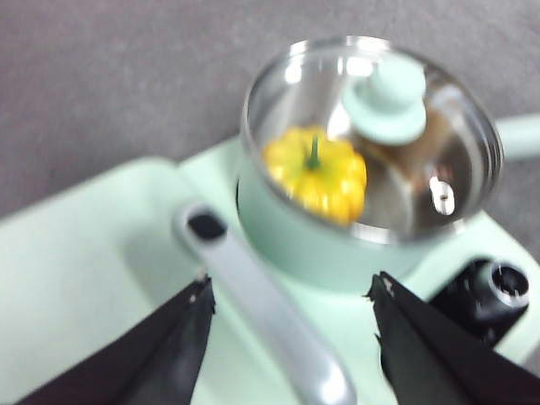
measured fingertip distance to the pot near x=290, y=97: 7.8 inches
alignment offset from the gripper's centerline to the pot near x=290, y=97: left 0.2 inches, up 1.0 inches
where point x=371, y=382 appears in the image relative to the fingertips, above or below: below
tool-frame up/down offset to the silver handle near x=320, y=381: down 3.2 inches
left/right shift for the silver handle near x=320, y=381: right 0.4 inches
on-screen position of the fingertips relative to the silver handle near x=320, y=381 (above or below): above
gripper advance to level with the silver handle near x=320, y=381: 1.8 inches
